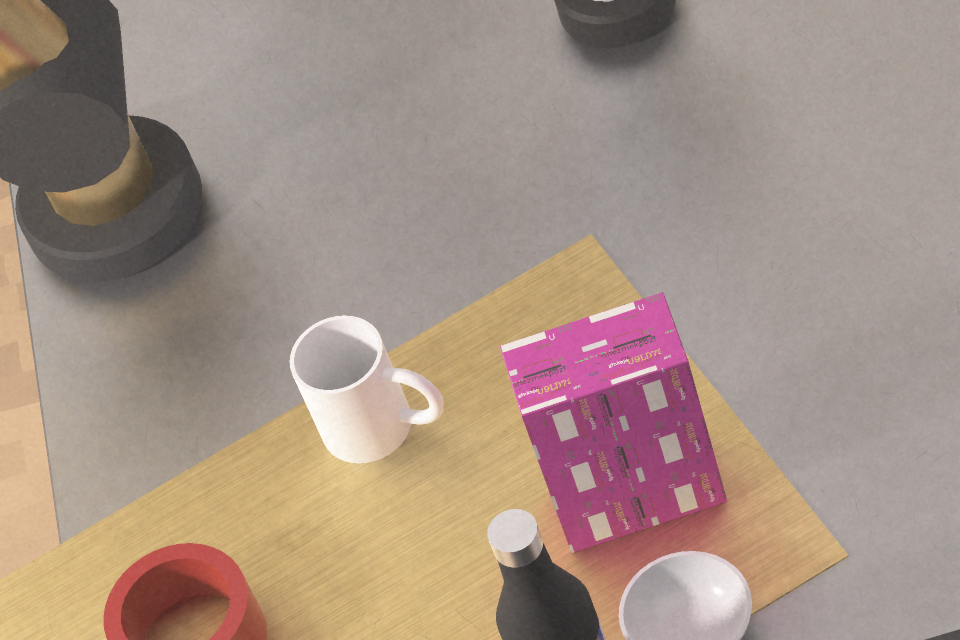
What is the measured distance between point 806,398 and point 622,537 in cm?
16.2

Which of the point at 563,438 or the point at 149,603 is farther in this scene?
the point at 149,603

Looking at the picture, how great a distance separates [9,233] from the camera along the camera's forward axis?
3.482 m

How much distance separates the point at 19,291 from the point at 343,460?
1.403 meters

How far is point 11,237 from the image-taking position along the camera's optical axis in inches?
136.91

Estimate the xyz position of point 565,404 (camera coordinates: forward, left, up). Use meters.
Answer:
(1.882, -0.054, -0.053)

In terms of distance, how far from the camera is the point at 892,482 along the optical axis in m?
1.989

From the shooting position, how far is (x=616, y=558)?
199.9 centimetres

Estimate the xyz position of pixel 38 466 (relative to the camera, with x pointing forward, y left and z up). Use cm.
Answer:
(326.7, 48.4, -16.1)

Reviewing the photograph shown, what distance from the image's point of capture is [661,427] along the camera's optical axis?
1.924 m

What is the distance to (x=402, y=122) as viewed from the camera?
227.7 cm

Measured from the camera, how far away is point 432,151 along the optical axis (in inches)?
88.71

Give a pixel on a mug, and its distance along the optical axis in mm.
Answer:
[357,389], 2027 mm

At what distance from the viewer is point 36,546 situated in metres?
3.202

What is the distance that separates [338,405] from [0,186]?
62.26 inches

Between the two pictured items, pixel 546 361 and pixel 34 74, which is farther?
pixel 34 74

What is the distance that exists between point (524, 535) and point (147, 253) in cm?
58.4

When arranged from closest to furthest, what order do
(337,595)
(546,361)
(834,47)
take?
(546,361) → (337,595) → (834,47)
